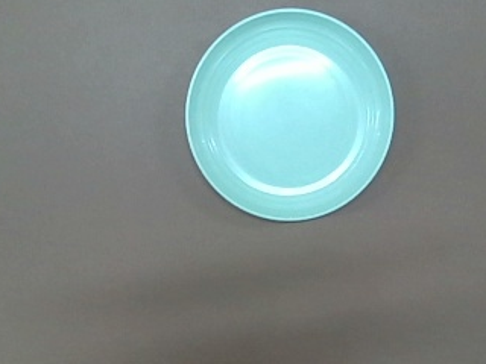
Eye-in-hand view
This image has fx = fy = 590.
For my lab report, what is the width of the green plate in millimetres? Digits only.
197
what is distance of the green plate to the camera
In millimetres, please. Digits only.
575
